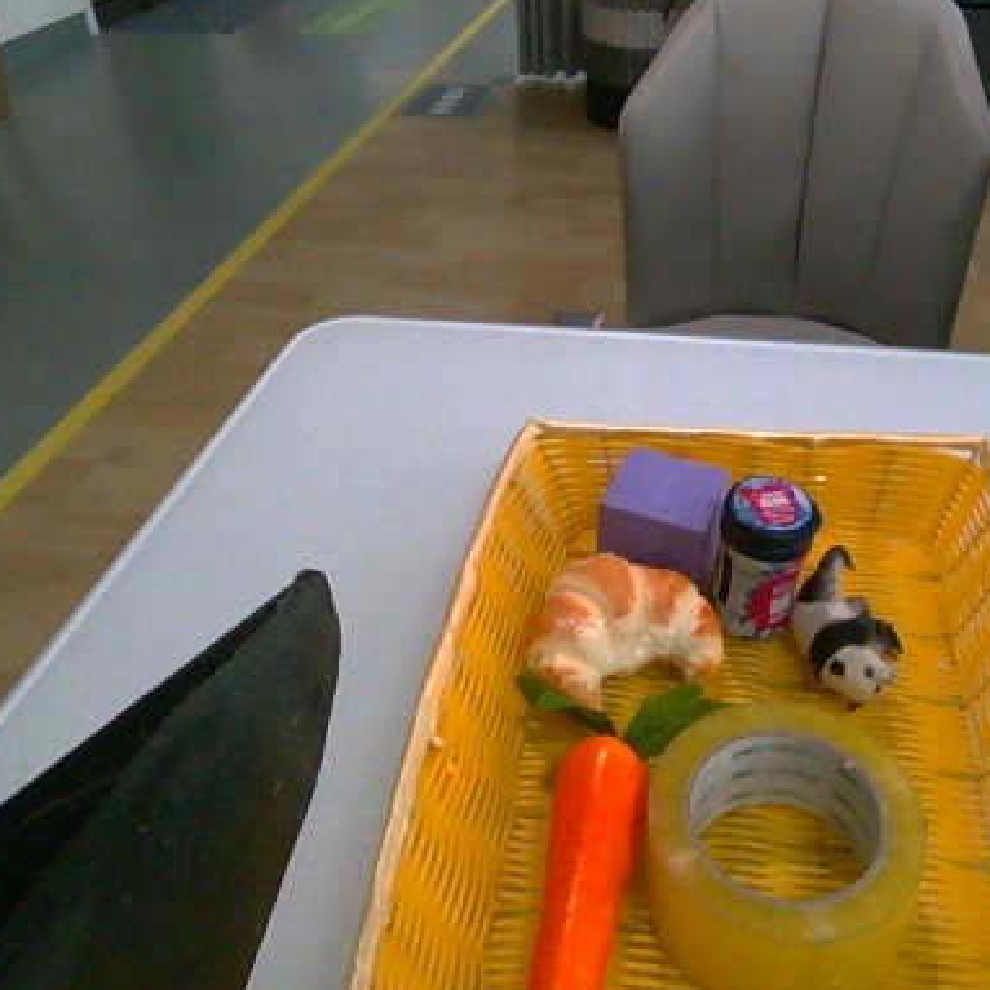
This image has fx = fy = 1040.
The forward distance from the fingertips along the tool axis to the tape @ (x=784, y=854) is 8.3 inches.
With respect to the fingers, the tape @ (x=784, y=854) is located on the right.
